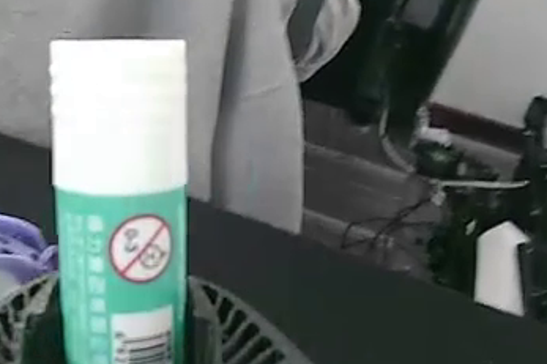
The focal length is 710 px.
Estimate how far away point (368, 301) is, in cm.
52.0
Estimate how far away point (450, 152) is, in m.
1.765
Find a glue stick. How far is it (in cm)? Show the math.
Pixel: (120, 281)
Endpoints: (60, 300), (186, 300)
Size in pixels = 186 - 60 = 126 px
Physical size ≈ 2.2 cm
Depth = focal length · physical size / size in pixels = 710 · 2.2 / 126 = 12.4 cm
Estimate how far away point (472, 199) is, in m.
1.656
